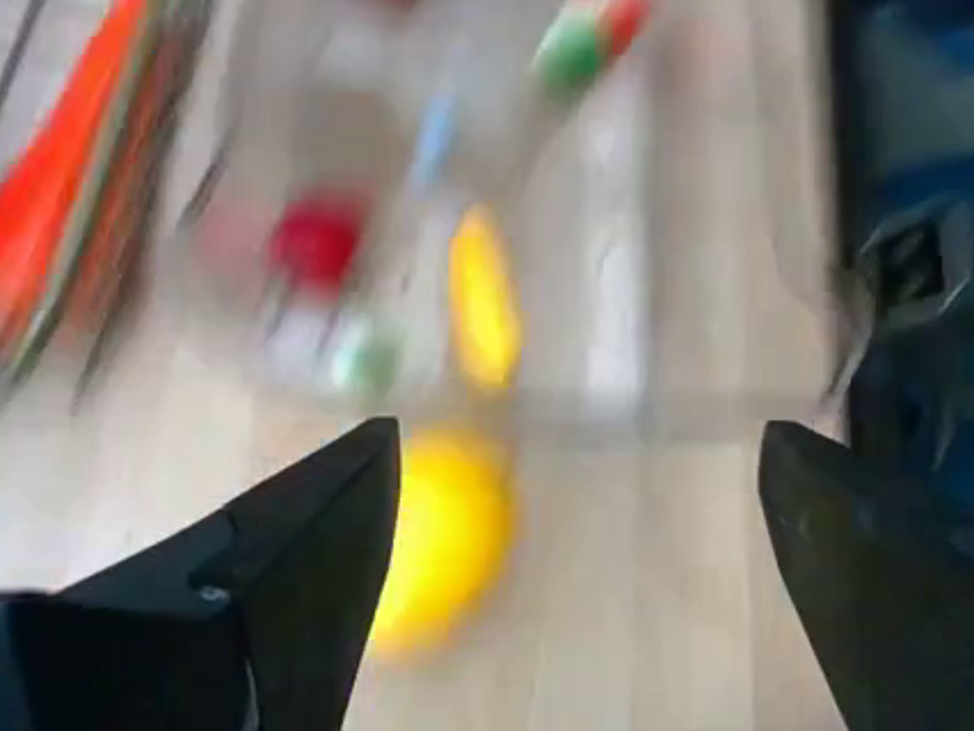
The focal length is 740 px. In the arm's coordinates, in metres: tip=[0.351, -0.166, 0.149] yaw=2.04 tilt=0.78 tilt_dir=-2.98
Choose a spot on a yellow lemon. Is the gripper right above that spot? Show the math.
Yellow lemon: at (442, 531)
Going straight down, the gripper lands at: (412, 539)
Gap right in the picture ≈ 0.008 m
Gap up in the picture ≈ 0.003 m
Picture right, in the arm's axes = (cos(yaw), sin(yaw)) = (cos(2.04), sin(2.04)) = (-0.452, 0.892)
Picture up, in the arm's axes = (-sin(yaw), cos(yaw)) = (-0.892, -0.452)
Move = gap right · picture right + gap up · picture up = 0.008 · (-0.452, 0.892) + 0.003 · (-0.892, -0.452) = (-0.006, 0.006) m
Goal = tip + move = (0.351, -0.166) + (-0.006, 0.006) = (0.345, -0.160) m
Length of the move = √((-0.006)² + 0.006²) = 0.008 m
Lined up (within 0.02 m)? 0.008 < 0.02, so yes
